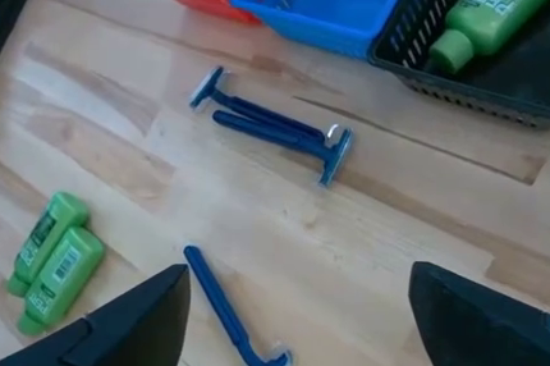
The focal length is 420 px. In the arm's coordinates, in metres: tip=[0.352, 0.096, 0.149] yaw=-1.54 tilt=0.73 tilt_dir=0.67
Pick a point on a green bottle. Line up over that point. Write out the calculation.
Green bottle: pixel (490, 22)
Where the gripper would land: (417, 298)
Gap right in the image ≈ 0.055 m
Gap up in the image ≈ 0.153 m
Image right, in the arm's axes = (cos(yaw), sin(yaw)) = (cos(-1.54), sin(-1.54)) = (0.031, -1.000)
Image up, in the arm's axes = (-sin(yaw), cos(yaw)) = (1.000, 0.031)
Move = gap right · image right + gap up · image up = 0.055 · (0.031, -1.000) + 0.153 · (1.000, 0.031) = (0.155, -0.050) m
Target = tip + move = (0.352, 0.096) + (0.155, -0.050) = (0.507, 0.046) m
Distance to move = √(0.155² + (-0.050)²) = 0.163 m
Lined up to begin with (within 0.02 m)? 0.163 ≥ 0.02, so no
